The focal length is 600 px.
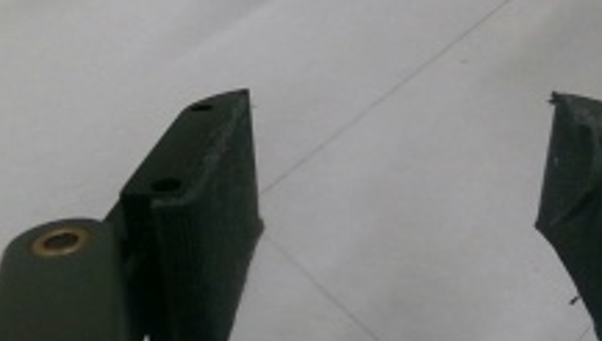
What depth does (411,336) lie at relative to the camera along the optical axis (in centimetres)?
15.1

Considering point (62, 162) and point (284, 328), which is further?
point (62, 162)

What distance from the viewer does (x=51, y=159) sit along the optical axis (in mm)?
191

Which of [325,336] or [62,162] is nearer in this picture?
[325,336]

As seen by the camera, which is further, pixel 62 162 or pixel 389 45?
pixel 389 45

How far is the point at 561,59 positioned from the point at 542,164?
0.158ft

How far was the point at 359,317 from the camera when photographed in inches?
6.12

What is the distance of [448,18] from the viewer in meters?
0.220

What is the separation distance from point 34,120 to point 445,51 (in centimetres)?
13.7

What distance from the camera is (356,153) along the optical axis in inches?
7.32

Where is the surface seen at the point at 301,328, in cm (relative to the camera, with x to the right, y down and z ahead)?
(0.0, 4.1, 15.4)

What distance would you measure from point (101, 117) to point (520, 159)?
0.435ft

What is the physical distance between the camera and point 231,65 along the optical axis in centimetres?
21.0

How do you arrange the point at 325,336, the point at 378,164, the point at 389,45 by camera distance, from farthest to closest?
the point at 389,45
the point at 378,164
the point at 325,336

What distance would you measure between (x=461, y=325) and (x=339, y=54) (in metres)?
0.104

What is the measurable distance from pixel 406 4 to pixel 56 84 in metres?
0.125

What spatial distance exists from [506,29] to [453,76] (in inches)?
1.26

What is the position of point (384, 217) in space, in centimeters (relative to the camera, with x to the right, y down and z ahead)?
(2.4, 1.4, 17.2)

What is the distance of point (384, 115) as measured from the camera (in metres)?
0.194

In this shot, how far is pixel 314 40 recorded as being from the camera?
21.5 centimetres

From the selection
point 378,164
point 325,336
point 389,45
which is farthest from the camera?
point 389,45

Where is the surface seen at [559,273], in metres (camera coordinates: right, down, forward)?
(0.071, 0.028, 0.159)

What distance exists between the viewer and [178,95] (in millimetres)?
203
